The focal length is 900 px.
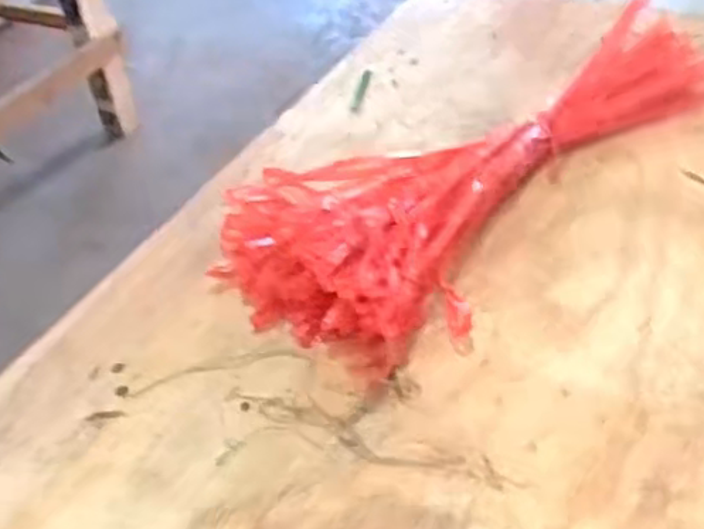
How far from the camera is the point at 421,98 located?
62.3 centimetres

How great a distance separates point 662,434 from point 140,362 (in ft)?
0.843

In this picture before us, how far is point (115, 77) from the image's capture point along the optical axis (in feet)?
5.057

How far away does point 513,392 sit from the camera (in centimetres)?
41.2

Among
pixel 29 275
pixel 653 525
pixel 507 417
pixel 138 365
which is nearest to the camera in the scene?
pixel 653 525

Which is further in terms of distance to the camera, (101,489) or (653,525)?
(101,489)

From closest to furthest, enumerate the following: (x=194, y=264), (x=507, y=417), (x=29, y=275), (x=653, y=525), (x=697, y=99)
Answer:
(x=653, y=525) → (x=507, y=417) → (x=194, y=264) → (x=697, y=99) → (x=29, y=275)

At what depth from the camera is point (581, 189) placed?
0.518m

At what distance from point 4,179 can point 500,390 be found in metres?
1.362

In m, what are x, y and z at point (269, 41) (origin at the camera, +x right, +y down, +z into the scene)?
(-0.164, -0.449, 1.854)

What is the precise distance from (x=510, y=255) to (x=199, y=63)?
1463mm

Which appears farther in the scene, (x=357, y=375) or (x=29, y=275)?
(x=29, y=275)

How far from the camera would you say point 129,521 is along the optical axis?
386mm

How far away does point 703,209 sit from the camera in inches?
19.18

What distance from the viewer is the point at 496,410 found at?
40.4 centimetres

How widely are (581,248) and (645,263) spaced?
35 mm

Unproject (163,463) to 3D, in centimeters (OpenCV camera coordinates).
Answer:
(-8.4, 8.9, 40.9)

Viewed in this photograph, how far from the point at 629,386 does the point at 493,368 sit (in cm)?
6.4

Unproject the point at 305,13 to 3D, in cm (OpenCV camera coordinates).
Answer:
(-9.6, -52.6, 192.5)

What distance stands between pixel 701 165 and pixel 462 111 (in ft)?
0.533

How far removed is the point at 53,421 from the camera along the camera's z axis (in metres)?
0.436

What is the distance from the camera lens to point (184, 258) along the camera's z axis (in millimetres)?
521

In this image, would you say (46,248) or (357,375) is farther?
(46,248)
